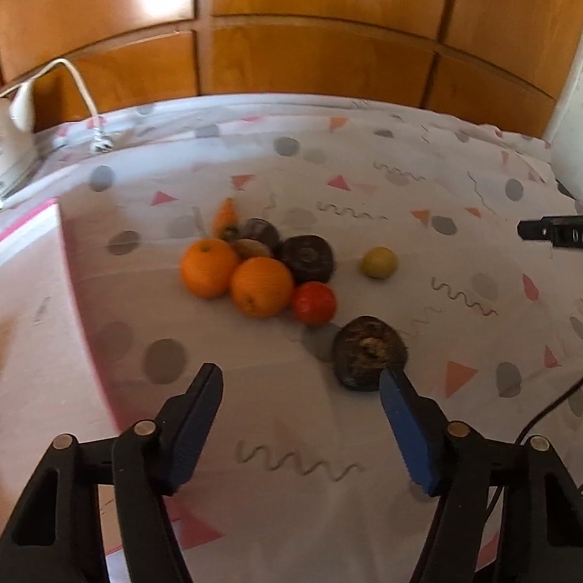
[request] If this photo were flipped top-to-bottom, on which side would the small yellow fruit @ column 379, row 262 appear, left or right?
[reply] Right.
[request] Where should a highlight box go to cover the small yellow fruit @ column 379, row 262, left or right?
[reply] Right.
